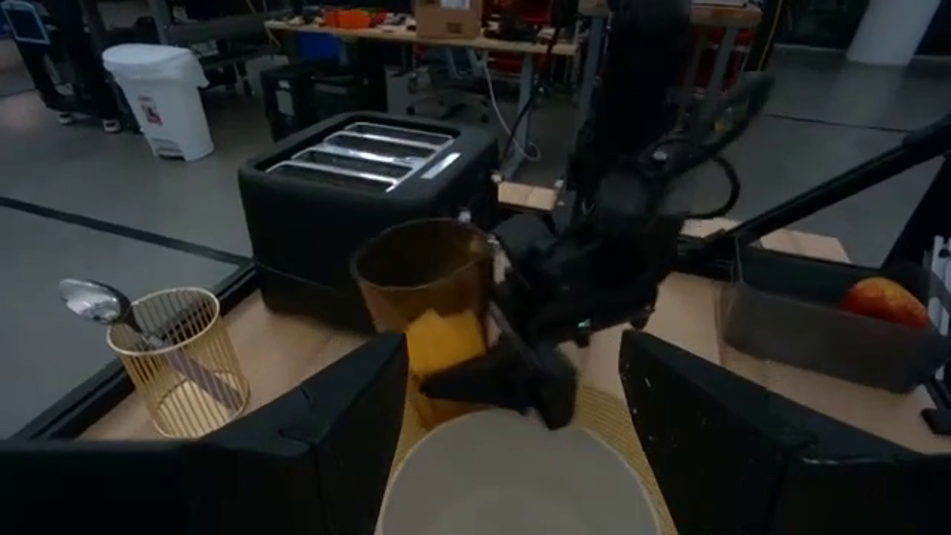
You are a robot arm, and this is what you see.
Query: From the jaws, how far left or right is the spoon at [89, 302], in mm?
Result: 308 mm left
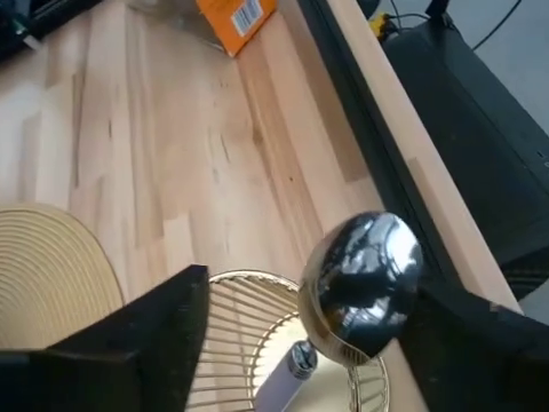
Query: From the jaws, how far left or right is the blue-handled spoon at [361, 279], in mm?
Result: 11 mm right
